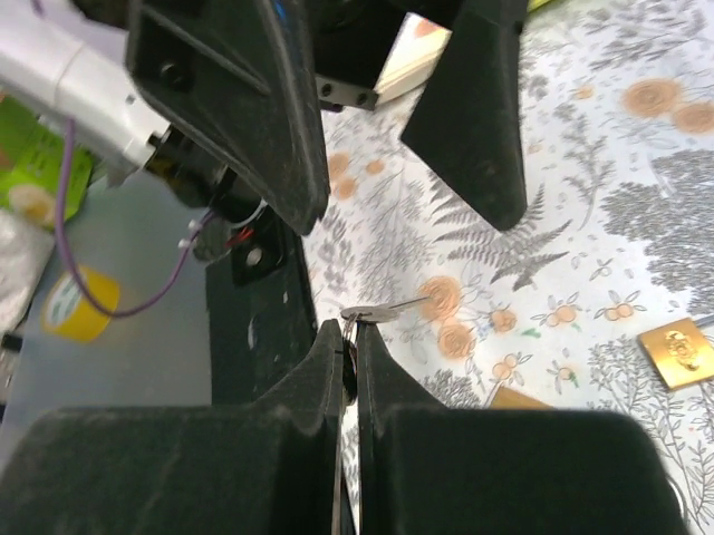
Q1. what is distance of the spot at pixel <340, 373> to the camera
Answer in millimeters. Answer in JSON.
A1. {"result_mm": 99}

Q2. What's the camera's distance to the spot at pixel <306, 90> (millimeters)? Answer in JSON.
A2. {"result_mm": 104}

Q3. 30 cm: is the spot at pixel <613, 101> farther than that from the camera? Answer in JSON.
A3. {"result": true}

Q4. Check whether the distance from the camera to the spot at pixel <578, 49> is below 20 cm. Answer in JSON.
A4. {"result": false}

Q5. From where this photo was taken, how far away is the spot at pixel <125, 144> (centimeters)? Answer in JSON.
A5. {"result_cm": 39.0}

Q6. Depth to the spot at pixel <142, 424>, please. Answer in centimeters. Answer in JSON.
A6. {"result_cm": 3.3}

